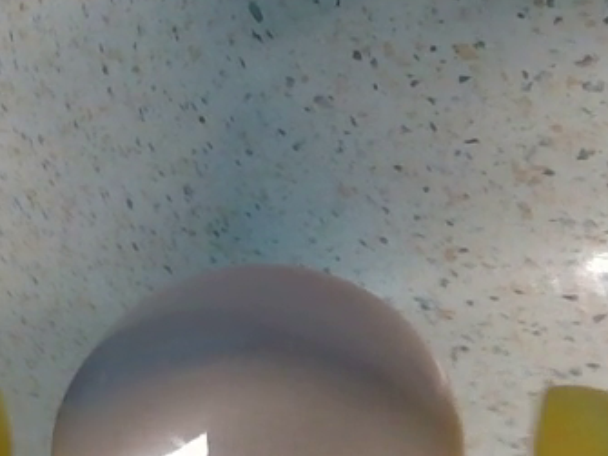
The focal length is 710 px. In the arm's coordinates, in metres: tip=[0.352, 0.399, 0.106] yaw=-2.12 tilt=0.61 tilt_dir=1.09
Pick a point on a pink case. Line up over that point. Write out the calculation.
Pink case: pixel (258, 424)
Going straight down, the gripper lands at: (270, 422)
Gap right in the image ≈ 0.004 m
Gap up in the image ≈ 0.011 m
Image right, in the arm's axes = (cos(yaw), sin(yaw)) = (cos(-2.12), sin(-2.12)) = (-0.522, -0.853)
Image up, in the arm's axes = (-sin(yaw), cos(yaw)) = (0.853, -0.522)
Move = gap right × image right + gap up × image up = 0.004 × (-0.522, -0.853) + 0.011 × (0.853, -0.522) = (0.007, -0.009) m
New position = tip + move = (0.352, 0.399) + (0.007, -0.009) = (0.359, 0.390) m
Distance to move = √(0.007² + (-0.009)²) = 0.011 m
Lined up already (within 0.02 m)? 0.011 < 0.02, so yes
